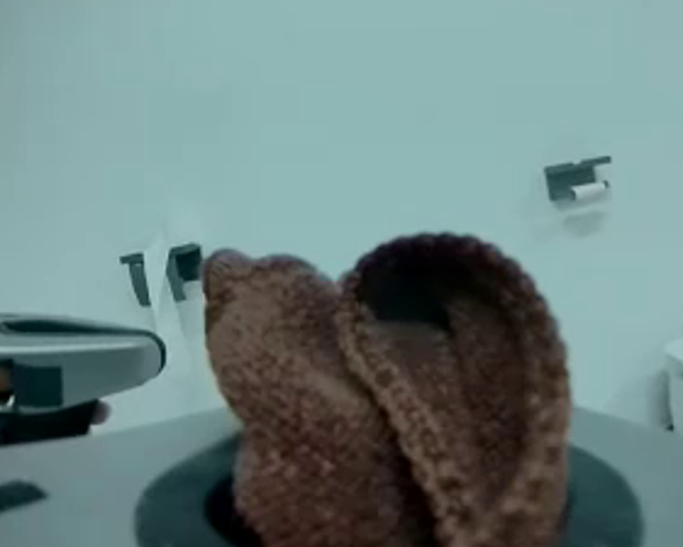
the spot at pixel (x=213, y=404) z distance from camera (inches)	40.7
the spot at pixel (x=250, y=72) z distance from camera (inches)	34.7
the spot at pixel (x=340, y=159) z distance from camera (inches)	36.1
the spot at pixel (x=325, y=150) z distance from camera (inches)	36.0
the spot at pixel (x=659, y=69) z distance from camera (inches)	32.9
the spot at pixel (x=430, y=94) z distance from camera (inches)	34.7
